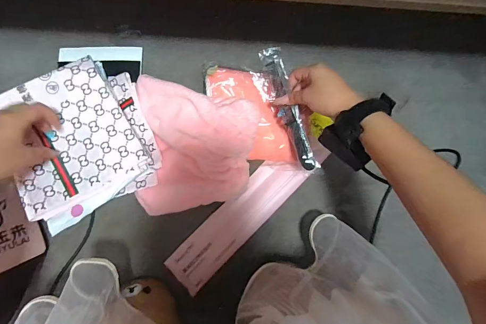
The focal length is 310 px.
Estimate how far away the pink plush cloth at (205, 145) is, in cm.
46.2
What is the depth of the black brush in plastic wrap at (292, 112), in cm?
47.8
